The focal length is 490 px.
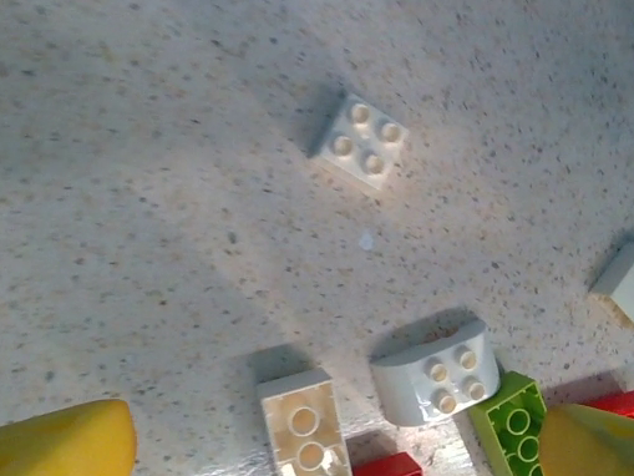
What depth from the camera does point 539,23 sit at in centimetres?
25.7

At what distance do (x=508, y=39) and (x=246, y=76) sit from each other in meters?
0.140

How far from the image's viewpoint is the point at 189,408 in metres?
0.216

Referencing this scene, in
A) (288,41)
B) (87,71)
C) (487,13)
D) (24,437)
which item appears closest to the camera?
(24,437)

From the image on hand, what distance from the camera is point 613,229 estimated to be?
27.0 centimetres

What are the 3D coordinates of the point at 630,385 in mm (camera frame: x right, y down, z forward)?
(184, 87, 275)

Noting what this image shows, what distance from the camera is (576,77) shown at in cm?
26.3

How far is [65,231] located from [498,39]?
0.749 feet

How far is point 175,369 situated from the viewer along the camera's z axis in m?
0.214

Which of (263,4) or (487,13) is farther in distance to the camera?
(487,13)

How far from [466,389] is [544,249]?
0.091 m

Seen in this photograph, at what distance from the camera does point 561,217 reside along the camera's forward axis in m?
0.262

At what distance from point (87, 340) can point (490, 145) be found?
213 millimetres

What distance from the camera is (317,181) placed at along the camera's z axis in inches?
9.01

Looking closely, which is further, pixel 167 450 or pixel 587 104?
pixel 587 104

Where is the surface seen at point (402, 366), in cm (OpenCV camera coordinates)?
(4.0, 6.0, 22.2)

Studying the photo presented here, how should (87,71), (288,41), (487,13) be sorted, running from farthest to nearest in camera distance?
(487,13) → (288,41) → (87,71)

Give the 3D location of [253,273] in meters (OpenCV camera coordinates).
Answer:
(-0.029, 0.016, 0.222)

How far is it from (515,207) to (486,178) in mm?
23

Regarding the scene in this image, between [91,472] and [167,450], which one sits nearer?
[91,472]

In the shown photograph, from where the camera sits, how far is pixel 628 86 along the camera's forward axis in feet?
0.891

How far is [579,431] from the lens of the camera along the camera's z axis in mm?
76

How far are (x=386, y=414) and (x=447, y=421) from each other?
3.6 cm
